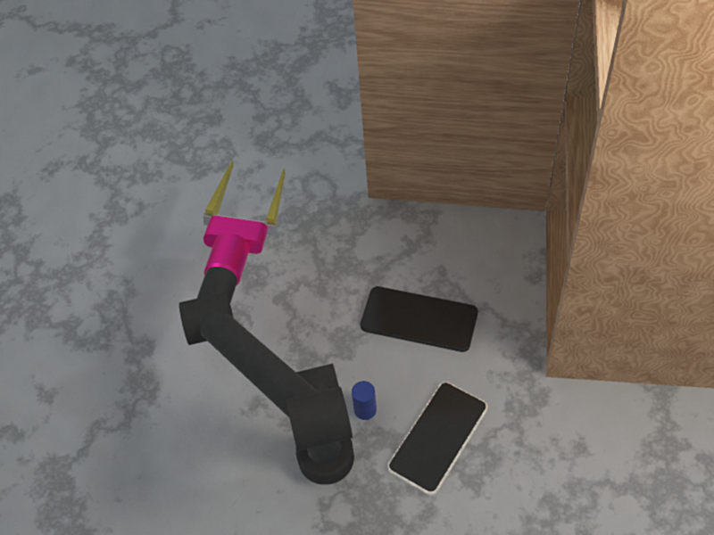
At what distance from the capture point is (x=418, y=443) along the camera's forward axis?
126.8cm

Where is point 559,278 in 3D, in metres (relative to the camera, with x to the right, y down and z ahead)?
(0.287, 0.016, 1.387)

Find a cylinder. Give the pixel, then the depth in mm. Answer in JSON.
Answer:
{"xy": [364, 399], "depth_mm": 1256}

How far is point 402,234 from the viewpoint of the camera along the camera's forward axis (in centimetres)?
146.9

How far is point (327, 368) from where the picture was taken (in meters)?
1.106

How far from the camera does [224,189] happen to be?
1394 millimetres

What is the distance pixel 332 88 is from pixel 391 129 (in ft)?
1.018

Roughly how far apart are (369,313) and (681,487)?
469mm

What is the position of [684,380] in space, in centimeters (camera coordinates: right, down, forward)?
(43.1, 14.9, 128.7)

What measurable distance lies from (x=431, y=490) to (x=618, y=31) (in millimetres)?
642

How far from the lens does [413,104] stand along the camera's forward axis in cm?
132.4

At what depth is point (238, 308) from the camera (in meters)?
1.411

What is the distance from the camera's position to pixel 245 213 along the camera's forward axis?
4.948 feet

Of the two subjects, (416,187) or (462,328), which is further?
(416,187)

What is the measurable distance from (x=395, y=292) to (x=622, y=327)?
34.0 centimetres

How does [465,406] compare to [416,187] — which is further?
[416,187]

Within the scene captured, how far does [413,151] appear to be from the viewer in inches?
55.21

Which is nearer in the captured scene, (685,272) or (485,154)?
(685,272)
